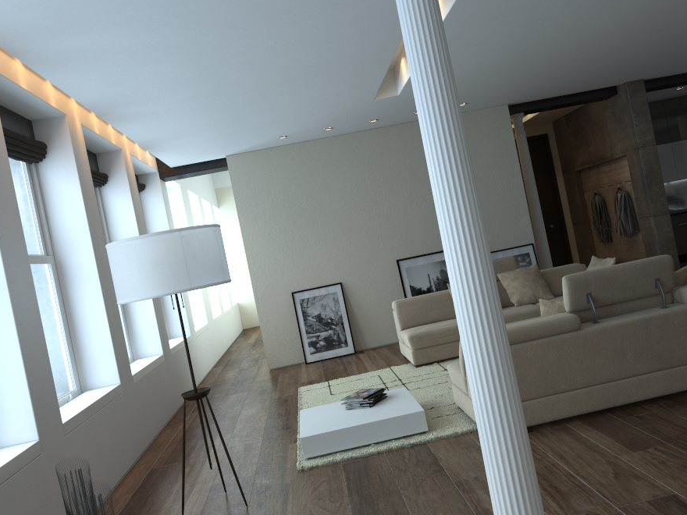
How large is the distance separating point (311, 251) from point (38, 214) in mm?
4282

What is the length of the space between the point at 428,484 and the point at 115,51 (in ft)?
11.1

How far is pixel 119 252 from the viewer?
4064mm

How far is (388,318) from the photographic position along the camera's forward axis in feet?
31.6

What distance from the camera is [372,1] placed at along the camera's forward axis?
15.0ft

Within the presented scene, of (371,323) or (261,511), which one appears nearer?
(261,511)

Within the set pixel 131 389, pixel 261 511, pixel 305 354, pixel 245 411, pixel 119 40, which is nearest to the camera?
pixel 261 511

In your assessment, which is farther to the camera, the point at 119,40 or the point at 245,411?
the point at 245,411

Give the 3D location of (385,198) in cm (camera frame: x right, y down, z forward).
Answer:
(58, -82, 963)

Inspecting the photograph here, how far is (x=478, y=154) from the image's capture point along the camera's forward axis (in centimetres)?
971

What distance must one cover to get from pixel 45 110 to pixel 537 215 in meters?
6.98

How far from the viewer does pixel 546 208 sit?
42.2ft

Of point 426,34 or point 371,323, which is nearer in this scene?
point 426,34

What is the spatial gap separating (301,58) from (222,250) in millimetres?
2073

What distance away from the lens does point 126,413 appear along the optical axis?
594cm

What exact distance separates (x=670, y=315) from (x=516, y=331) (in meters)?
1.06

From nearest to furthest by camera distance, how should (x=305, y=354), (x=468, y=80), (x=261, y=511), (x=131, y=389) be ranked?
(x=261, y=511), (x=131, y=389), (x=468, y=80), (x=305, y=354)

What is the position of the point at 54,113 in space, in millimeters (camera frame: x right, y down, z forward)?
(-2395, -1194, 5804)

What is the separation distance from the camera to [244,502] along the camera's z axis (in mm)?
4238

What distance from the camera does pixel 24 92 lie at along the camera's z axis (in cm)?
510

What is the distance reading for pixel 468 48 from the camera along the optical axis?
627 cm

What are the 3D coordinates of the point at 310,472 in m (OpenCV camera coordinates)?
(-0.22, 1.44, 4.65)

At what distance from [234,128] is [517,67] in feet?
10.5
